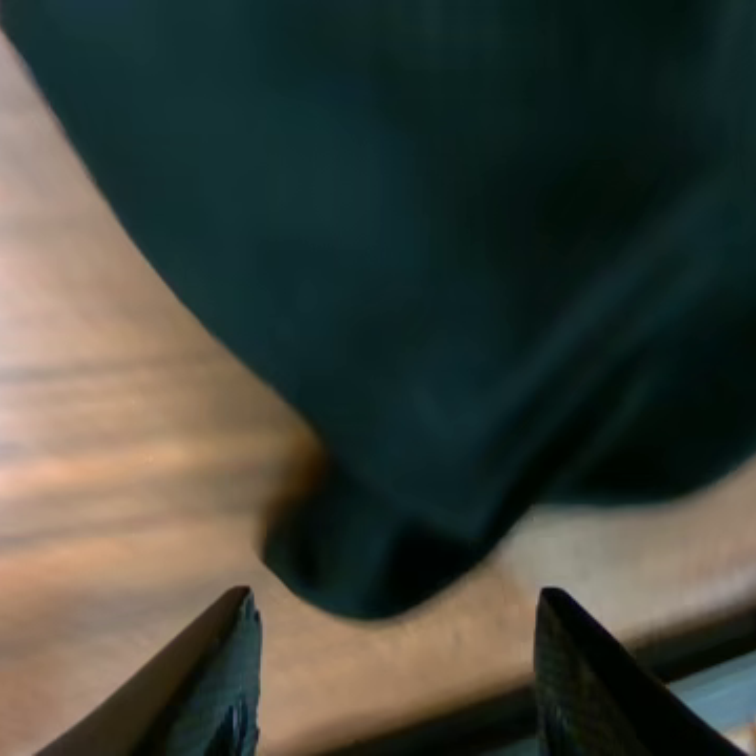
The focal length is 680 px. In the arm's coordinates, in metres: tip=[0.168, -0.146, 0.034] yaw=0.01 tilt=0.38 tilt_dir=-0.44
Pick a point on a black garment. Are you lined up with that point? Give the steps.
Black garment: pixel (557, 229)
Spot straight below the gripper: (312, 412)
Offset right in the image ≈ 0.049 m
Offset up in the image ≈ 0.032 m
Image right, in the arm's axes = (cos(yaw), sin(yaw)) = (cos(0.01), sin(0.01)) = (1.000, 0.010)
Image up, in the arm's axes = (-sin(yaw), cos(yaw)) = (-0.010, 1.000)
Move = offset right × image right + offset up × image up = 0.049 × (1.000, 0.010) + 0.032 × (-0.010, 1.000) = (0.049, 0.032) m
Goal = tip + move = (0.168, -0.146) + (0.049, 0.032) = (0.217, -0.114) m
Length of the move = √(0.049² + 0.032²) = 0.059 m
Lined up (within 0.02 m)? 0.059 ≥ 0.02, so no
